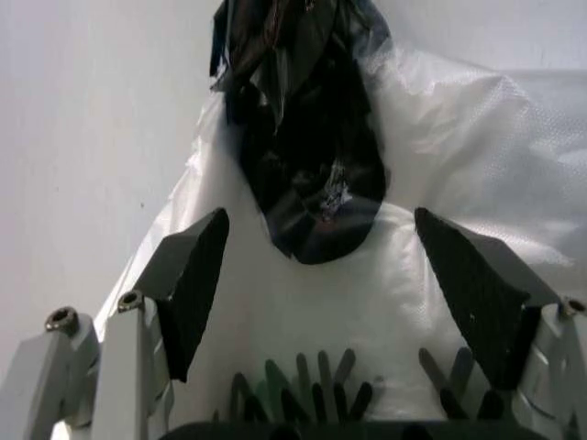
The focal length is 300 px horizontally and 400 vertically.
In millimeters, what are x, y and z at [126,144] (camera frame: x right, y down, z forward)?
(-115, -41, 207)

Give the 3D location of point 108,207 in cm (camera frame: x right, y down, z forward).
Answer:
(-13.3, -0.9, 21.7)

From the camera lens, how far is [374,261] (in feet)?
0.440

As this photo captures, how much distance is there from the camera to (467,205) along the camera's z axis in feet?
0.405

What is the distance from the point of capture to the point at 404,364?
125 millimetres

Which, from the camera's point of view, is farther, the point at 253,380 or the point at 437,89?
the point at 253,380

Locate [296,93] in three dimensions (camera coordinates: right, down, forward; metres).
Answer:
(0.003, -0.043, 0.133)

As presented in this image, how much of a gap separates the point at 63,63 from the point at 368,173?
0.789 feet

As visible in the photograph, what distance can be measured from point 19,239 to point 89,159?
10.5 cm

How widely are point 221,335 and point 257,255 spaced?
0.123 ft

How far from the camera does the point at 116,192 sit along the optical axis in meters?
0.214

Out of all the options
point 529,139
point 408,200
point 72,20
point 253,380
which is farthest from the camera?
point 72,20

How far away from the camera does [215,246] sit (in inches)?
4.74

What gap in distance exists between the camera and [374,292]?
133mm

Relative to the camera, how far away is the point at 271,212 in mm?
150

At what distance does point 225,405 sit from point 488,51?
0.181 metres

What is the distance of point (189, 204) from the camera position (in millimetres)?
144

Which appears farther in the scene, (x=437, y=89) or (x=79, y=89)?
(x=79, y=89)

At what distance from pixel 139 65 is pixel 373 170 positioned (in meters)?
0.165

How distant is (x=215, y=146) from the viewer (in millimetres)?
144

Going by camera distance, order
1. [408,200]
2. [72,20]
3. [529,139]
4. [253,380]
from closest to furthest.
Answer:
1. [529,139]
2. [408,200]
3. [253,380]
4. [72,20]

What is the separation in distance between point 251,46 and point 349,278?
9.0cm

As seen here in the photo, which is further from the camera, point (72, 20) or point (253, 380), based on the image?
point (72, 20)
